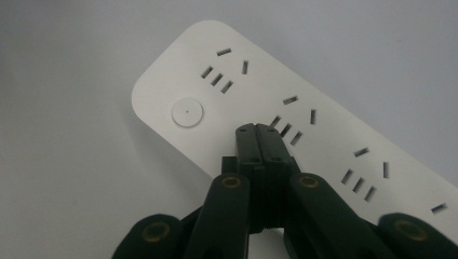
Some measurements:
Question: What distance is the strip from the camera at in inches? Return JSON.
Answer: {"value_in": 4.5}

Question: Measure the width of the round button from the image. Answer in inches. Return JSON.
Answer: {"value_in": 0.6}

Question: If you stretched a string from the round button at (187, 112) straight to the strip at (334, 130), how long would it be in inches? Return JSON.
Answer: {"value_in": 2.8}

